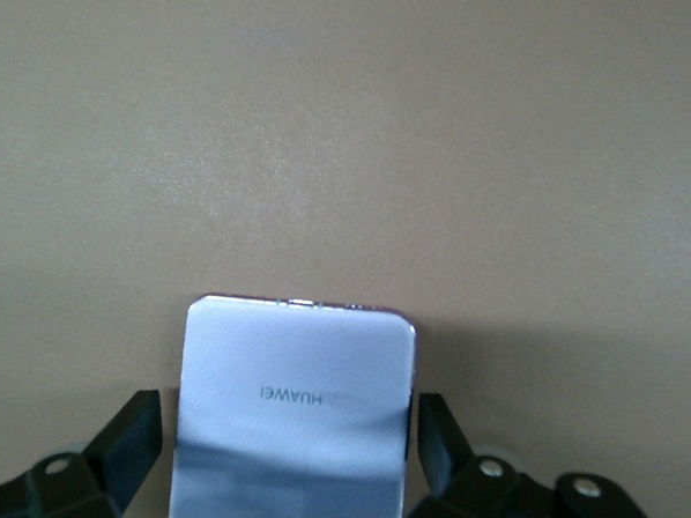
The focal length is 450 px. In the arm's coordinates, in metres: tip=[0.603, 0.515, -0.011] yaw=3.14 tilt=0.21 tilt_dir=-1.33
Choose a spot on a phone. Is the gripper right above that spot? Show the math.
Phone: at (294, 411)
Going straight down, the gripper lands at: (294, 405)
Offset right in the picture ≈ 0.003 m
Offset up in the picture ≈ 0.005 m
Picture right, in the arm's axes = (cos(yaw), sin(yaw)) = (cos(3.14), sin(3.14)) = (-1.000, 0.002)
Picture up, in the arm's axes = (-sin(yaw), cos(yaw)) = (-0.002, -1.000)
Move = offset right * picture right + offset up * picture up = 0.003 * (-1.000, 0.002) + 0.005 * (-0.002, -1.000) = (-0.003, -0.005) m
Target = tip + move = (0.603, 0.515) + (-0.003, -0.005) = (0.600, 0.510) m
Distance to move = sqrt((-0.003)^2 + (-0.005)^2) = 0.006 m
Lined up (within 0.02 m)? 0.006 < 0.02, so yes
